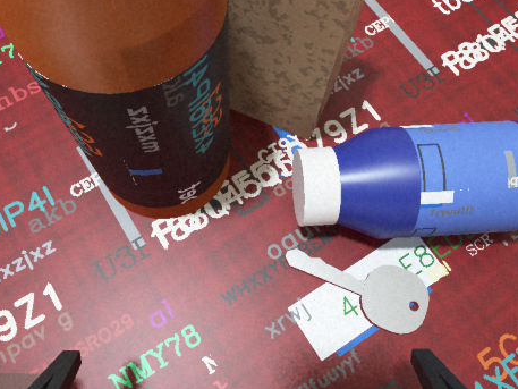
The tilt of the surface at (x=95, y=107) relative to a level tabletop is 90°.
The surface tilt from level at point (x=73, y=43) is 66°.
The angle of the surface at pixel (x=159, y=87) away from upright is 1°.
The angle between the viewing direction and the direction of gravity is 21°.
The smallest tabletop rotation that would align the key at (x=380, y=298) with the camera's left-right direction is 22°.
